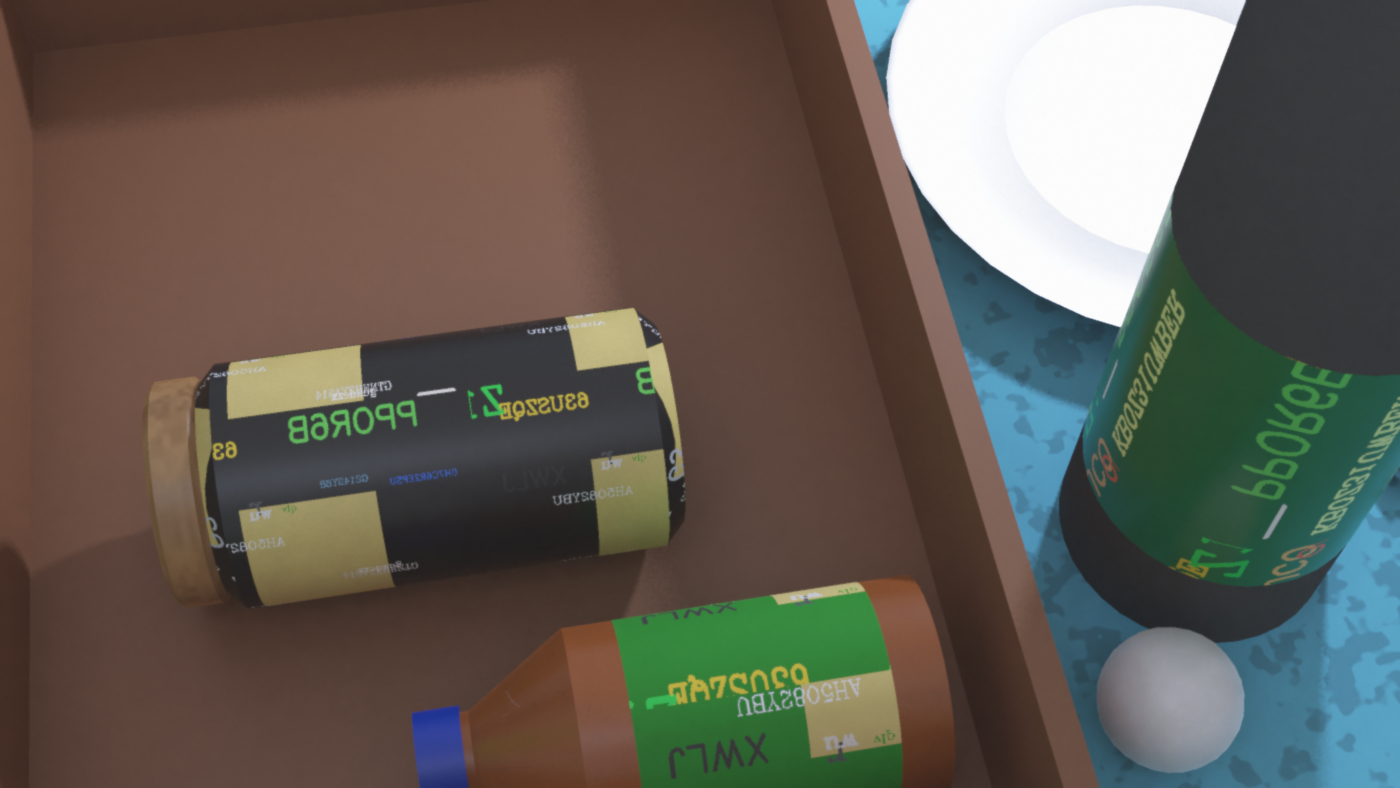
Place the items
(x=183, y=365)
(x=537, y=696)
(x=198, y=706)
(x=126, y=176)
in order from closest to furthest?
(x=537, y=696)
(x=198, y=706)
(x=183, y=365)
(x=126, y=176)

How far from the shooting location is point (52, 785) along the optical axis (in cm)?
55.5

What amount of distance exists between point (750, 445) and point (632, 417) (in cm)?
8.7

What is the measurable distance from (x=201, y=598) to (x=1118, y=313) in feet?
1.032

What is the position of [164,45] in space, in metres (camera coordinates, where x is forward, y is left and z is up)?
(0.712, 0.203, 0.132)

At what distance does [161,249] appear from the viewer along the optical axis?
661 mm

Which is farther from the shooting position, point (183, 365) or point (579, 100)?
point (579, 100)

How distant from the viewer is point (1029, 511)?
617mm

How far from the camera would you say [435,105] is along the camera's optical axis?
2.296ft

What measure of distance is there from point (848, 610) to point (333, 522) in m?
0.149

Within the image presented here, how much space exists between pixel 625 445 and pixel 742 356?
0.108m

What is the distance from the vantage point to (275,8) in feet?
2.336

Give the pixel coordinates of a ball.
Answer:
(1170, 699)

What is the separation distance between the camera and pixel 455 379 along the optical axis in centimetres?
54.6

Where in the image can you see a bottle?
(716, 701)

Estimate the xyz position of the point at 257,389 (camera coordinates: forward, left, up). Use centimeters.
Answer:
(54.4, 12.8, 0.1)

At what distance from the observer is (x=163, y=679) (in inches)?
22.58

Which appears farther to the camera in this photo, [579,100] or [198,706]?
[579,100]

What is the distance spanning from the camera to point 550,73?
0.710 meters
